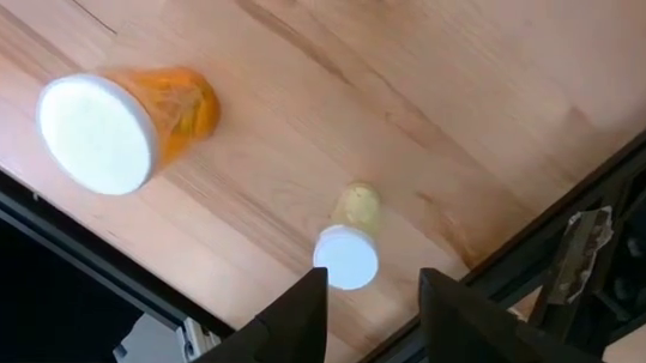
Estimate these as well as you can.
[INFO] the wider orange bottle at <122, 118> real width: 4.4cm.
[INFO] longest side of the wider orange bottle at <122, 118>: 7.5cm.
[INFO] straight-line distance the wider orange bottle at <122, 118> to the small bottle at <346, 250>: 9.2cm.
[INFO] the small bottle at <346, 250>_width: 2.1cm.
